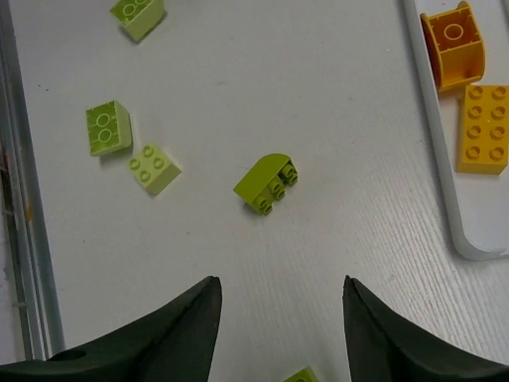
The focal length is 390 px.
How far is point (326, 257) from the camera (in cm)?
30.6
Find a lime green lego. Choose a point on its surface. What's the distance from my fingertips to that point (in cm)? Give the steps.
Where the fingertips would meet: at (281, 287), depth ≈ 14.9 cm
Lime green lego: at (261, 188), depth ≈ 29.5 cm
Ahead = object depth − fingertip depth = 29.5 − 14.9 = 14.6 cm
Right of the fingertips ≈ -2.1 cm
Down from the fingertips ≈ -5.9 cm
Straight-line distance = √(ahead² + right² + down²) = √(14.6² + (-2.1)² + (-5.9)²) = 15.9 cm
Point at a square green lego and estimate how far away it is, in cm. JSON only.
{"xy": [137, 15], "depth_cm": 36.9}
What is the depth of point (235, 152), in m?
0.341
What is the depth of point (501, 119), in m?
0.281
